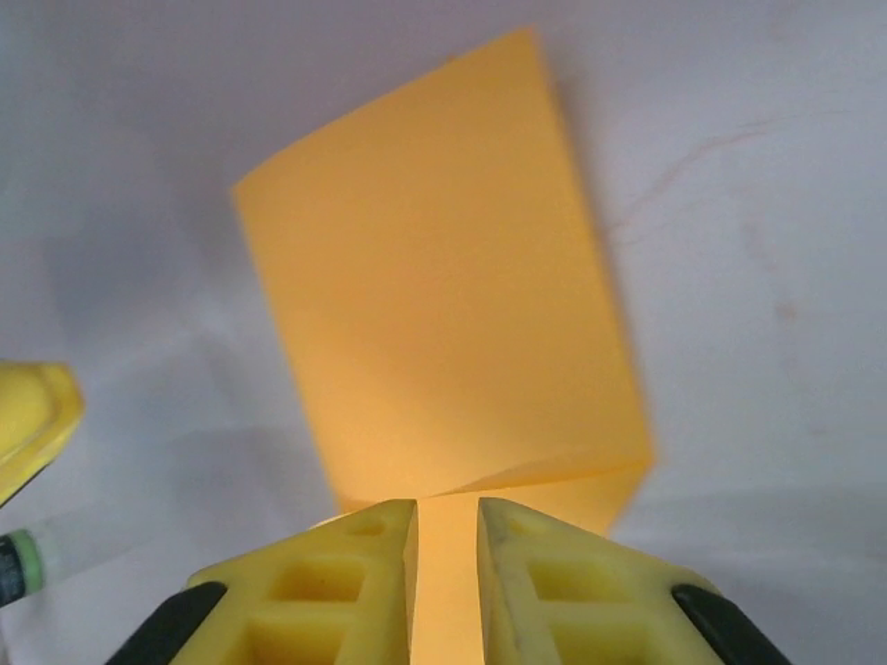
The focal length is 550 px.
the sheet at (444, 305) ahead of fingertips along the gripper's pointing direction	62 millimeters
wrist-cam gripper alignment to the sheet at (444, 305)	1 millimeter to the left and 14 millimeters up
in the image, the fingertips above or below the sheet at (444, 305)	below
